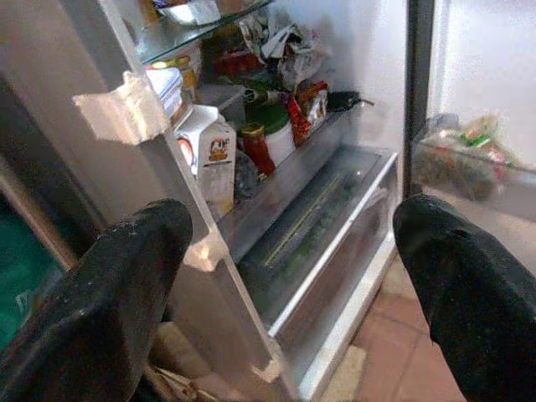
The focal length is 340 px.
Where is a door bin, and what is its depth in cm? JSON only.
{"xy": [469, 163], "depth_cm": 62.7}
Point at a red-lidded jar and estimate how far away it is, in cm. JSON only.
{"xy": [255, 146], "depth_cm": 60.0}
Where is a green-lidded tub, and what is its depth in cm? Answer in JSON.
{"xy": [276, 138], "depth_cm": 62.9}
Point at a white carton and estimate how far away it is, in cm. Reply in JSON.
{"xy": [210, 154], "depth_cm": 49.7}
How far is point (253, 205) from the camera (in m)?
0.603
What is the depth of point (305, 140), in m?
0.700
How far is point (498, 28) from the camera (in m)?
0.528
